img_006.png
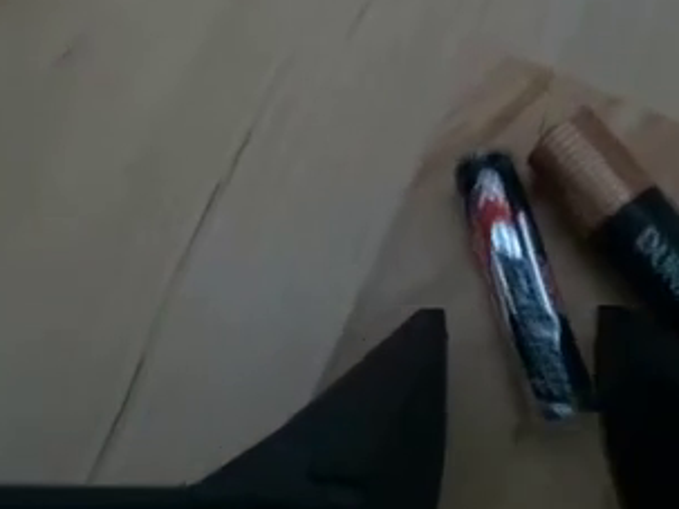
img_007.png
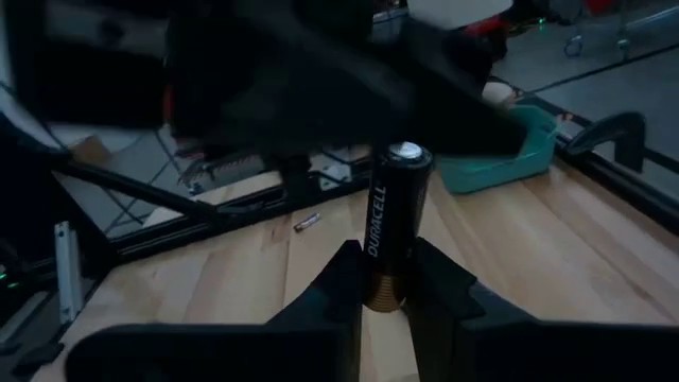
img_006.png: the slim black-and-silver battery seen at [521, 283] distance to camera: 0.112 m
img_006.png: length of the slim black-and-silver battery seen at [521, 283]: 0.043 m
